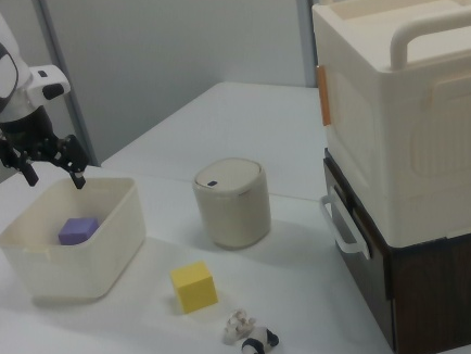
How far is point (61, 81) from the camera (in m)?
1.027
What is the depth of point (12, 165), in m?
1.139
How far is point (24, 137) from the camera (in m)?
1.042
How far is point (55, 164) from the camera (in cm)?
110.0
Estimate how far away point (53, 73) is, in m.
1.038
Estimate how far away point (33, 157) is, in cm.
110.8
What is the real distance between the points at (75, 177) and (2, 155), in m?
0.126
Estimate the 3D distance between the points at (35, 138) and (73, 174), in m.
0.095
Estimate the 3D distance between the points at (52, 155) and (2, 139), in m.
0.090
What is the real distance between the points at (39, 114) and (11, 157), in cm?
14.4
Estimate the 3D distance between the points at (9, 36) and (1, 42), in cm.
2.2
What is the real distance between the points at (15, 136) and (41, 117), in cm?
4.9
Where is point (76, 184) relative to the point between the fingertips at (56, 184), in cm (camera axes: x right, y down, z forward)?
4.4, 0.2, -2.8
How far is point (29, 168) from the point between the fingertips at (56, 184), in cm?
5.2
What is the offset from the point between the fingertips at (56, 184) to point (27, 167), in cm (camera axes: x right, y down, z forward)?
-4.6, -2.7, -1.5
